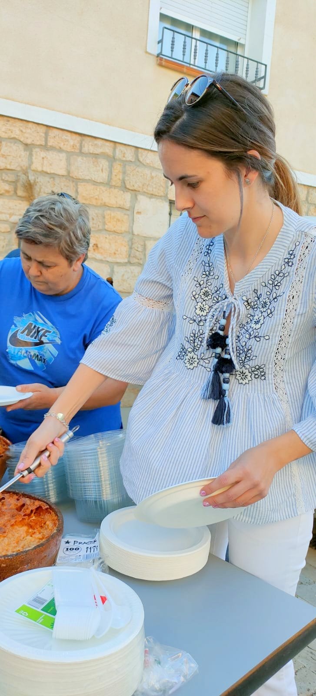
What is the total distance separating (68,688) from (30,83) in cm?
388

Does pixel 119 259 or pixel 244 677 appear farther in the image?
pixel 119 259

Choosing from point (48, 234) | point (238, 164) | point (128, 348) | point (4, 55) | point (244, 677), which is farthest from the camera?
point (4, 55)

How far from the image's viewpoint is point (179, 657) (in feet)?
2.57

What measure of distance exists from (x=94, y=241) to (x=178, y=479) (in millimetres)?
3321

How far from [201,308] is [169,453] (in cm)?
31

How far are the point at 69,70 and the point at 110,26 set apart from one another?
0.52 metres

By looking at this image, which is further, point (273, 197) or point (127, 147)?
point (127, 147)

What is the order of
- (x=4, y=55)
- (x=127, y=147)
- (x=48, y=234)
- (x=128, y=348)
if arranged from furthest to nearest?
1. (x=127, y=147)
2. (x=4, y=55)
3. (x=48, y=234)
4. (x=128, y=348)

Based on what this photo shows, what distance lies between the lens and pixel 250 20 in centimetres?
491

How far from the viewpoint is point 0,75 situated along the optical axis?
352 cm

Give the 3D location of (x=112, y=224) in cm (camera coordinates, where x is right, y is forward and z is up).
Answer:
(-37, 419, 101)

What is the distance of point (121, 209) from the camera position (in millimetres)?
4219

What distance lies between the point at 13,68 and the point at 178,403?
3408 millimetres

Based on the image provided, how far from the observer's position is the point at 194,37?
453 cm

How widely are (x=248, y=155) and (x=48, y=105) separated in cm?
327

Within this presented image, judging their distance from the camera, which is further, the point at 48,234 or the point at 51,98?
the point at 51,98

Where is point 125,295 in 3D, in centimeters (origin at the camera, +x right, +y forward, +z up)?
(-28, 439, 45)

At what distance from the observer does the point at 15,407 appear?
1411 millimetres

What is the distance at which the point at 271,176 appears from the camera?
3.51ft

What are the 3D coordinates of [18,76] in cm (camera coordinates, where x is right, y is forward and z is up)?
(-98, 360, 191)

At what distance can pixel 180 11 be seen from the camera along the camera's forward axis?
441 cm

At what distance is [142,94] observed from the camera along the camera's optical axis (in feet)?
13.8
